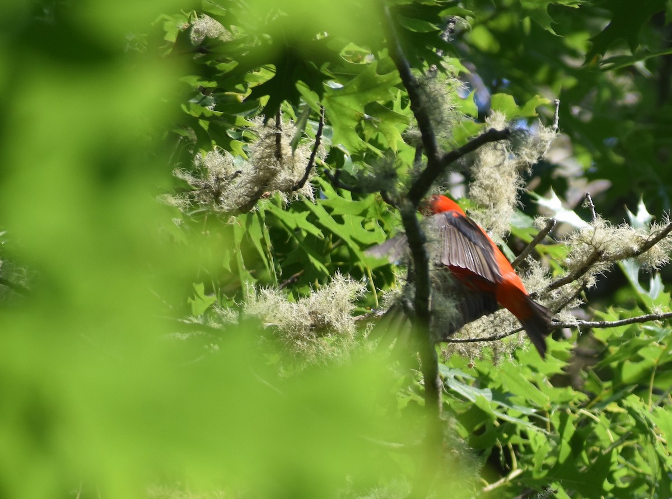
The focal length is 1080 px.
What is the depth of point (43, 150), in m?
0.557
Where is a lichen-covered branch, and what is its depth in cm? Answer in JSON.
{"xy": [313, 151], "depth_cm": 104.1}
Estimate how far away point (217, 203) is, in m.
1.107
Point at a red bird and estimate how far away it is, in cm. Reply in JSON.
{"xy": [477, 271], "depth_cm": 103.6}
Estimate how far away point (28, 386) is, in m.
0.550
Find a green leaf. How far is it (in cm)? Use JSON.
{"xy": [355, 103], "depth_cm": 104.1}
